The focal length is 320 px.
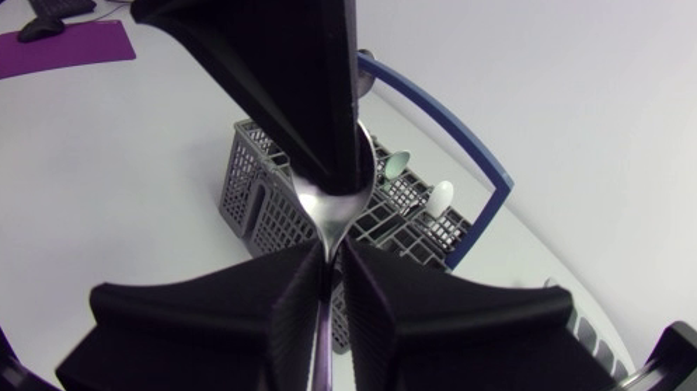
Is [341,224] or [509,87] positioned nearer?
[341,224]

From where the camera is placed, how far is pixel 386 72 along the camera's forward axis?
0.236 metres

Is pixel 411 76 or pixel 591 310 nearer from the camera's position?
pixel 591 310

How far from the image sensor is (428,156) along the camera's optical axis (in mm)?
675

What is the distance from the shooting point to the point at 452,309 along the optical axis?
4.4 centimetres

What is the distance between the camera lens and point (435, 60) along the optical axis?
27.13 inches

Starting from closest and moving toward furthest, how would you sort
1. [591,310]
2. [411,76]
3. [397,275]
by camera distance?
[397,275] → [591,310] → [411,76]

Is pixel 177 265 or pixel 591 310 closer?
pixel 177 265

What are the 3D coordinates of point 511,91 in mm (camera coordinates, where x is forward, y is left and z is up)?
(600, -355, 215)

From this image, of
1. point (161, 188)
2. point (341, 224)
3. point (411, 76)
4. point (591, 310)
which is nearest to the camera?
point (341, 224)

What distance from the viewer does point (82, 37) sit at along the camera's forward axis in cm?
43.7

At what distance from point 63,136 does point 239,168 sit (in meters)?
0.273

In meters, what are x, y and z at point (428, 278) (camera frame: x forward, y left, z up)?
(0.064, -0.017, -0.018)

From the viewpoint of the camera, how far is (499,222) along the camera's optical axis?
60.5 centimetres

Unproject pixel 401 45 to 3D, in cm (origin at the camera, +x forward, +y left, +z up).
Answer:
(73.0, -13.7, 37.3)

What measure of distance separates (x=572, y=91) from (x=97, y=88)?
0.879 meters

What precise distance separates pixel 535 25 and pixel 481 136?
0.926 feet

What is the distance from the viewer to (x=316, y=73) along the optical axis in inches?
2.75

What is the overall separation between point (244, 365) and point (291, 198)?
8.35 inches

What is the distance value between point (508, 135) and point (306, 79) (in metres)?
0.677

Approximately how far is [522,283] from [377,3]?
2.436 feet

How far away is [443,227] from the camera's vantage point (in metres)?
0.289

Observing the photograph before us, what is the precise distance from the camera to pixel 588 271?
0.574 meters
